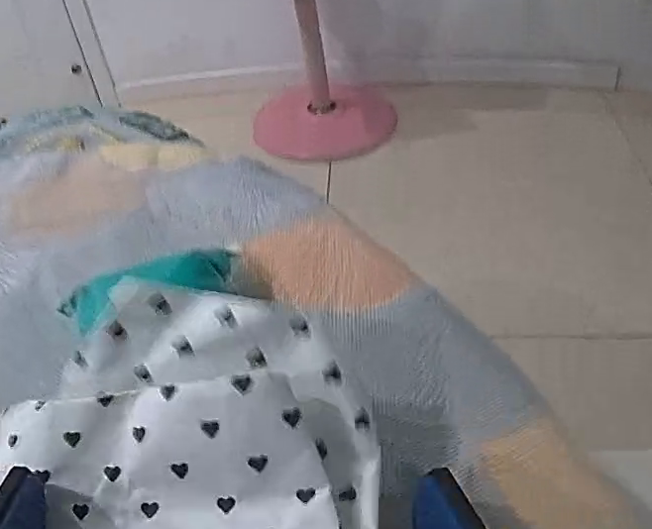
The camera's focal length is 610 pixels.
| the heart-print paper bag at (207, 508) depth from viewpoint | 0.1 m |
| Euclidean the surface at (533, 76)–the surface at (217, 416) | 1.7 m |
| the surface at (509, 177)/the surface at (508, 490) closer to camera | The surface at (508, 490) |
